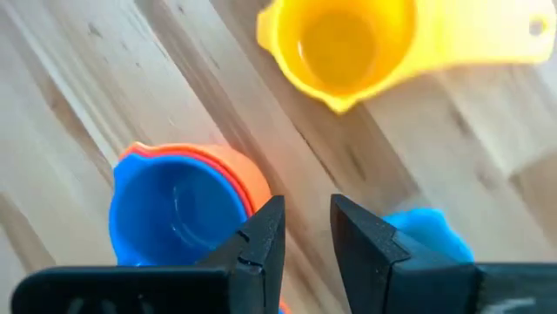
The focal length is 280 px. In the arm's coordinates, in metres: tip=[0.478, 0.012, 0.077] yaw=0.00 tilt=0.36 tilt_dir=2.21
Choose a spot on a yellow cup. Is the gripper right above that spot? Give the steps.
Yellow cup: at (335, 44)
Going straight down, the gripper lands at: (327, 178)
Offset right in the image ≈ 0.004 m
Offset up in the image ≈ 0.085 m
Image right, in the arm's axes = (cos(yaw), sin(yaw)) = (cos(0.00), sin(0.00)) = (1.000, 0.000)
Image up, in the arm's axes = (-sin(yaw), cos(yaw)) = (0.000, 1.000)
Move = offset right × image right + offset up × image up = 0.004 × (1.000, 0.000) + 0.085 × (0.000, 1.000) = (0.004, 0.085) m
New position = tip + move = (0.478, 0.012) + (0.004, 0.085) = (0.482, 0.097) m
Distance to move = √(0.004² + 0.085²) = 0.085 m
Lined up (within 0.02 m)? 0.085 ≥ 0.02, so no
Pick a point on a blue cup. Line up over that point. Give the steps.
Blue cup: at (178, 209)
Going straight down, the gripper lands at: (327, 178)
Offset right in the image ≈ -0.092 m
Offset up in the image ≈ -0.019 m
Image right, in the arm's axes = (cos(yaw), sin(yaw)) = (cos(0.00), sin(0.00)) = (1.000, 0.000)
Image up, in the arm's axes = (-sin(yaw), cos(yaw)) = (0.000, 1.000)
Move = offset right × image right + offset up × image up = -0.092 × (1.000, 0.000) + (-0.019) × (0.000, 1.000) = (-0.092, -0.019) m
New position = tip + move = (0.478, 0.012) + (-0.092, -0.019) = (0.386, -0.007) m
Distance to move = √((-0.092)² + (-0.019)²) = 0.094 m
Lined up before moving (within 0.02 m)? 0.094 ≥ 0.02, so no
